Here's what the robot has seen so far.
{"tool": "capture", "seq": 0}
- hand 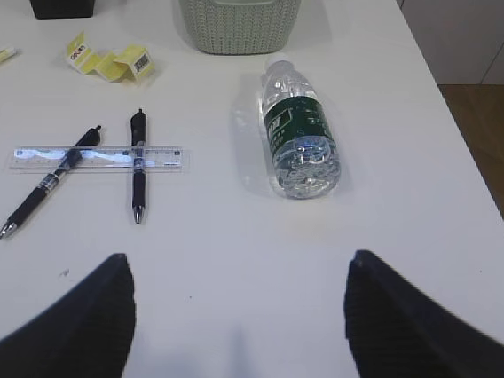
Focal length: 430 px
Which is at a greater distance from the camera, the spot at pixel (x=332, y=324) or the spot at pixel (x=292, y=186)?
the spot at pixel (x=292, y=186)
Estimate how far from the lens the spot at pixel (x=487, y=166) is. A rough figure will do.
1.44 m
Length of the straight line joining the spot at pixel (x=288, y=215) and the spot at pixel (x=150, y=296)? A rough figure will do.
0.14 m
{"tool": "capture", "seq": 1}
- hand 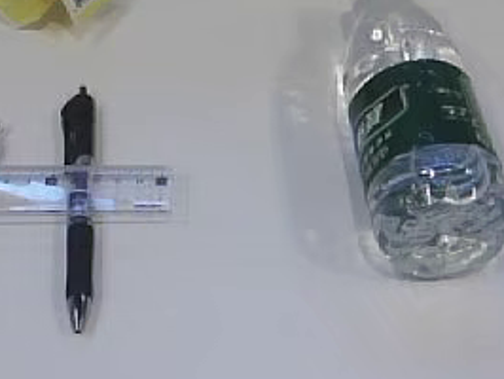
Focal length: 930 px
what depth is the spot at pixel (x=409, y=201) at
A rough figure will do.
0.38 m
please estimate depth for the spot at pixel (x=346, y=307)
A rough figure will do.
0.40 m
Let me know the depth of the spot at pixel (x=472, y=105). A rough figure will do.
0.41 m
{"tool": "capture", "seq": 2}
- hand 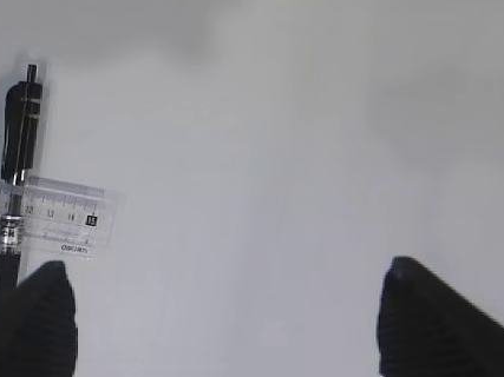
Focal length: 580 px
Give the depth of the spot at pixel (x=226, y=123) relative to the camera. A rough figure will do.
0.31 m
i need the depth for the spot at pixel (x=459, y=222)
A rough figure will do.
0.36 m
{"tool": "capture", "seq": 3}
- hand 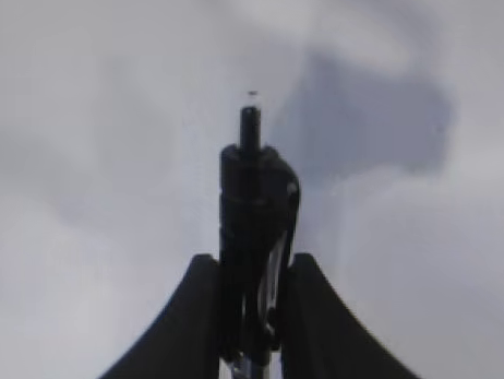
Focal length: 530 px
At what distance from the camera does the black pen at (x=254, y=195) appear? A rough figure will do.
0.10 m
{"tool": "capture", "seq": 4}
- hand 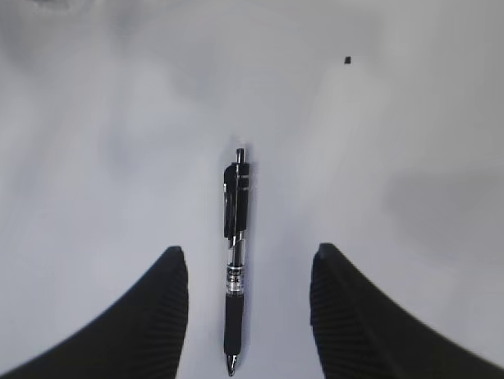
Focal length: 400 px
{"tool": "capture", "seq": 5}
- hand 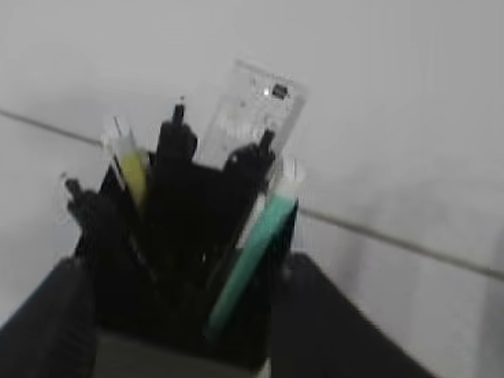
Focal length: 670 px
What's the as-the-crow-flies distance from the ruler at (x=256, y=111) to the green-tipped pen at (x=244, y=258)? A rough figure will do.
0.06 m
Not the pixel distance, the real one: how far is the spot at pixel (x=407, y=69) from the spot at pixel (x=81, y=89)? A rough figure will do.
0.21 m
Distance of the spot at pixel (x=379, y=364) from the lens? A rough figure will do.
0.09 m
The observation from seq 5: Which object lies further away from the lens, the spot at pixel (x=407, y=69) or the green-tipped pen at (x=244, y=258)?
the spot at pixel (x=407, y=69)
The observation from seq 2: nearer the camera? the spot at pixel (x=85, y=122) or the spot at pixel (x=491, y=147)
the spot at pixel (x=85, y=122)
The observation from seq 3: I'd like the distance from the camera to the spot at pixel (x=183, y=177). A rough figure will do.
0.14 m
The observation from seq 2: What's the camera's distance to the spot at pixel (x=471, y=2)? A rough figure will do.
0.35 m
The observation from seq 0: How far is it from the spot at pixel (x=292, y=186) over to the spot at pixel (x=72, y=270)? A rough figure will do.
0.20 m
